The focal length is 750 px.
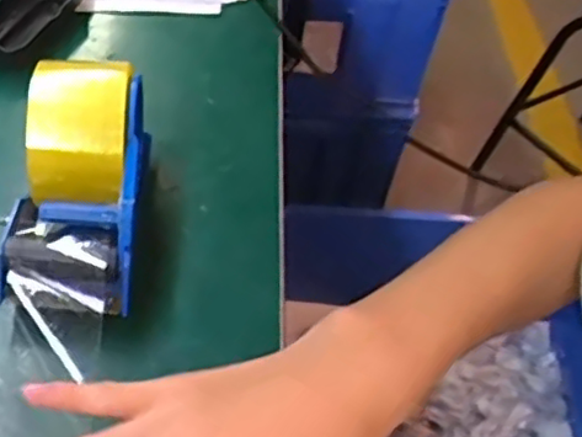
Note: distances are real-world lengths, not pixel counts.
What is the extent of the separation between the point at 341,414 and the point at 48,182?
211 millimetres

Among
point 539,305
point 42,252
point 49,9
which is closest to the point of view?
point 42,252

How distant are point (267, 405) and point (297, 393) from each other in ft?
0.057

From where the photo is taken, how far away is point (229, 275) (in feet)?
1.537

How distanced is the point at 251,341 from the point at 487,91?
160.4cm

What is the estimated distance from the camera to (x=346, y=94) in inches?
54.57

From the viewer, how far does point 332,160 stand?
1.497 m

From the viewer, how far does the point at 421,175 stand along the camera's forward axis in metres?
1.797

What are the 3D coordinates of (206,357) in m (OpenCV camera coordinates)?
(-0.050, 0.080, 0.434)

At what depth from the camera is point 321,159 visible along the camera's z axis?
149.8 cm

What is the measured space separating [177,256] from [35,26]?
25.2 cm

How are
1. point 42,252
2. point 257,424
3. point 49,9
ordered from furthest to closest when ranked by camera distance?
point 49,9
point 42,252
point 257,424

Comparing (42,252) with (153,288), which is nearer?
(42,252)

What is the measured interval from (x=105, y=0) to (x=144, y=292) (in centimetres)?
29.8

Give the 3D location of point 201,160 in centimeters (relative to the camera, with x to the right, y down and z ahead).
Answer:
(-6.4, -4.1, 52.3)

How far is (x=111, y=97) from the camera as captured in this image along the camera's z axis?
415 millimetres

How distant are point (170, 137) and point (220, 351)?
171 mm

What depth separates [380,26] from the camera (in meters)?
1.258

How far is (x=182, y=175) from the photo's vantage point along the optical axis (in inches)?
20.06

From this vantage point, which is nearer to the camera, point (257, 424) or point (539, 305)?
point (257, 424)

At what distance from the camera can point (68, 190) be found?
421 mm

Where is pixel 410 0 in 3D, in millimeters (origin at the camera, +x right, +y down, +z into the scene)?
(180, -344, 1229)
